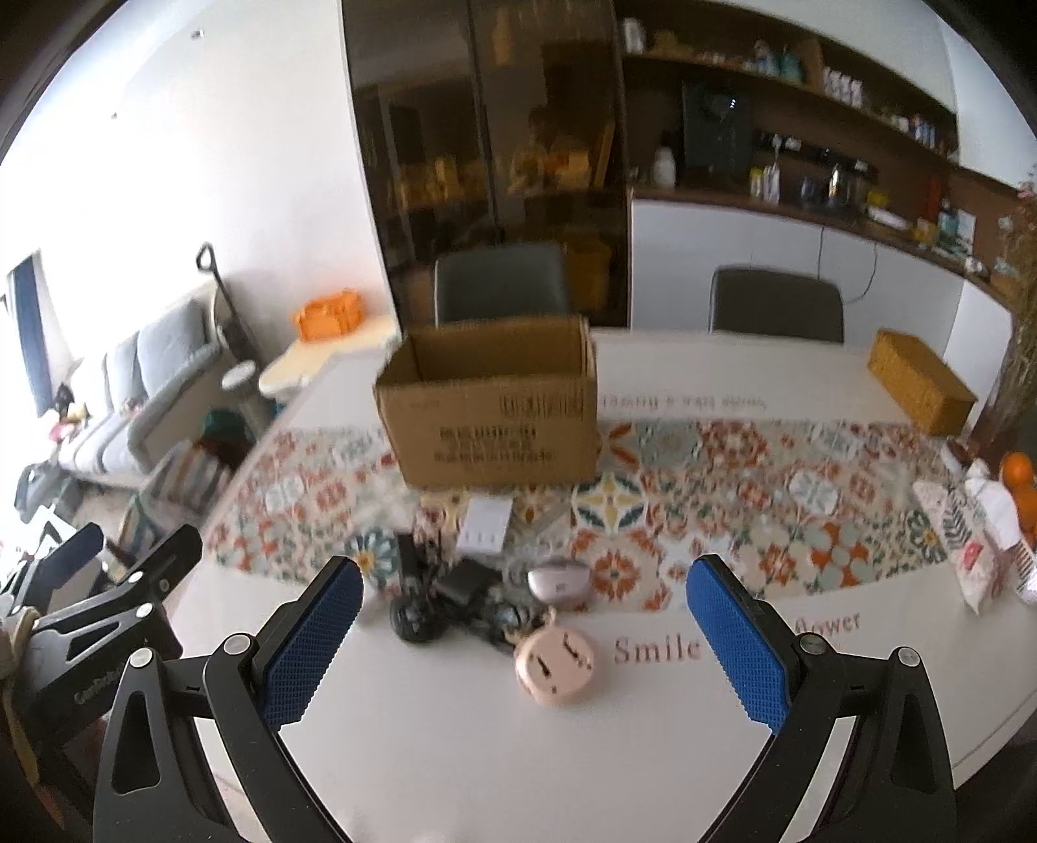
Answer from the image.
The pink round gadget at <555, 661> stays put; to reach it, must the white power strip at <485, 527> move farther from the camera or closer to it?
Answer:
closer
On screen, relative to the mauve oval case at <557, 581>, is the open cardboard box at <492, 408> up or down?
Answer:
up
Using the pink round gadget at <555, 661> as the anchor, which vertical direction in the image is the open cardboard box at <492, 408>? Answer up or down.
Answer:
up
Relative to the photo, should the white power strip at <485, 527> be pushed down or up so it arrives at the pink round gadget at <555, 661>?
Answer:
down
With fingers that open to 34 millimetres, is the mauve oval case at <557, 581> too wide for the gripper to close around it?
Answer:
yes
